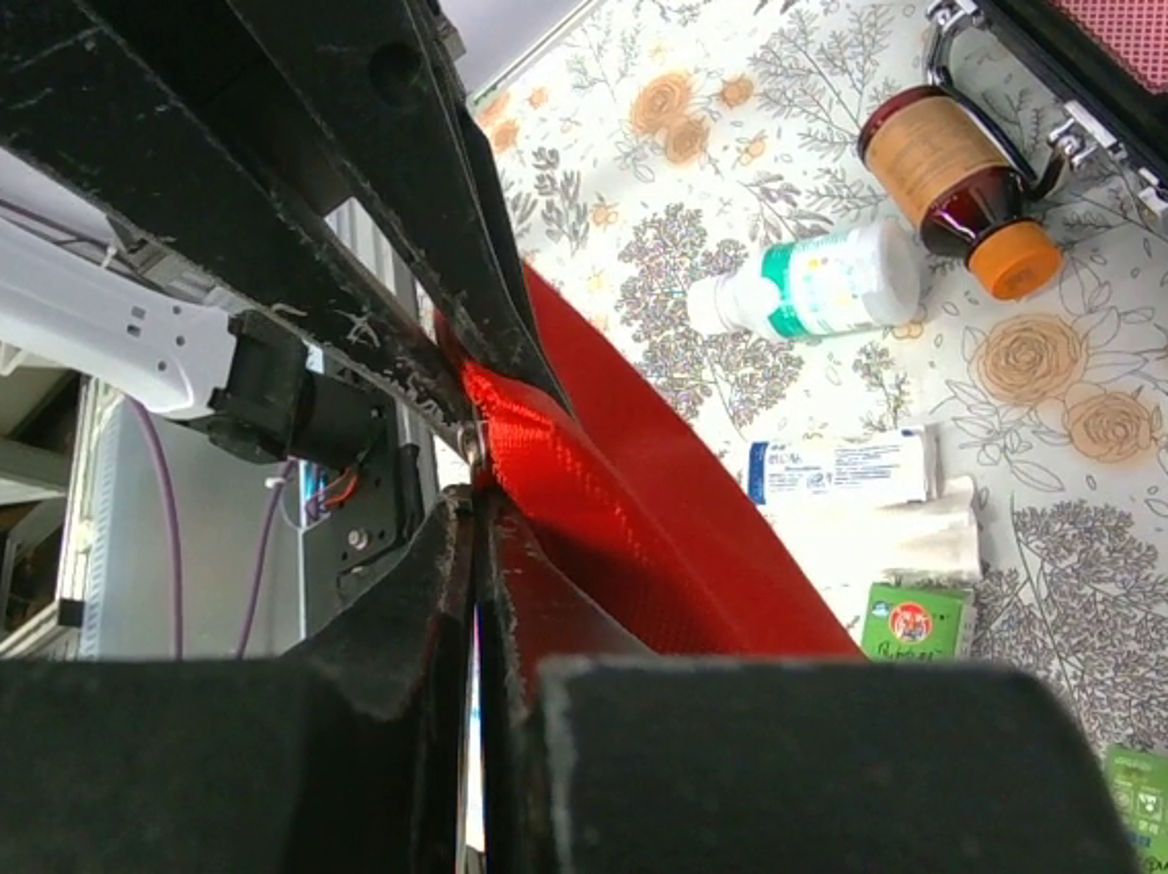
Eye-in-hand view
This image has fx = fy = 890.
[request] From the camera's point of view, which is nearer: the red fabric or the orange-capped brown bottle seen at column 930, row 154?
[reply] the red fabric
[request] How long is the white bottle seen at column 834, row 284 in actual size?
[reply] approximately 0.106 m
[request] With the gripper opened to 0.03 m, will the white bottle seen at column 834, row 284 fit between the fingers? Reply YES or NO.
[reply] NO
[request] Next, the distance between the red fabric seen at column 645, row 548 and the white bottle seen at column 834, row 284.
[reply] approximately 0.301 m
[request] How long is the orange-capped brown bottle seen at column 930, row 154, as best you can tell?
[reply] approximately 0.102 m
[request] From the green box seen at column 918, row 616, how far is the orange-capped brown bottle seen at column 930, row 154?
[reply] approximately 0.188 m
